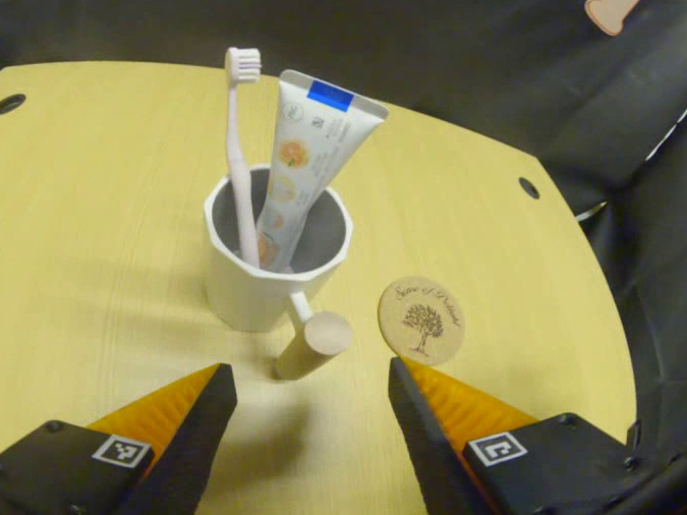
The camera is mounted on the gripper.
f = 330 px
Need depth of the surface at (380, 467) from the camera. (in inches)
8.8in.
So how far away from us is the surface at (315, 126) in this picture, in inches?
5.5in.
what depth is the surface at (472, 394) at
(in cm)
11.3cm.
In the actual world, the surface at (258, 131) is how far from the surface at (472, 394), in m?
0.388m.
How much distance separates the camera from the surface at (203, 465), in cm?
8.6cm.
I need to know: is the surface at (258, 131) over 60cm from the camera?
No.
